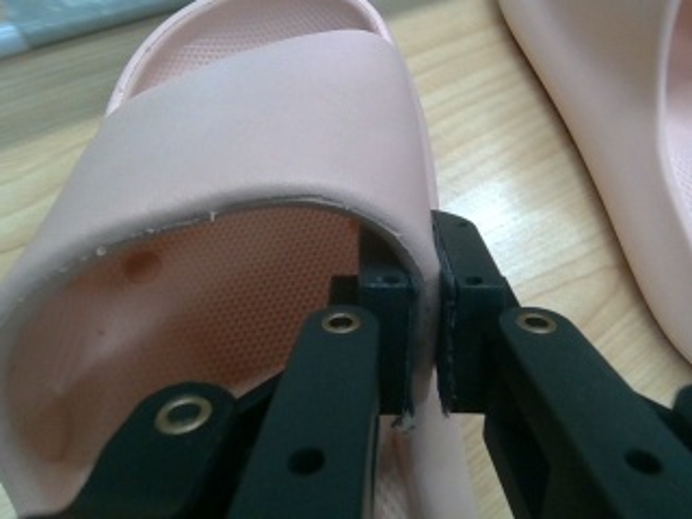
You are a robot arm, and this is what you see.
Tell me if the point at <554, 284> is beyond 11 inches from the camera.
No
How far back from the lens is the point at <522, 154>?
7.6 inches
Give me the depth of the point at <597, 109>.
7.0 inches
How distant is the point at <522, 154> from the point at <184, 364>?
6.0 inches
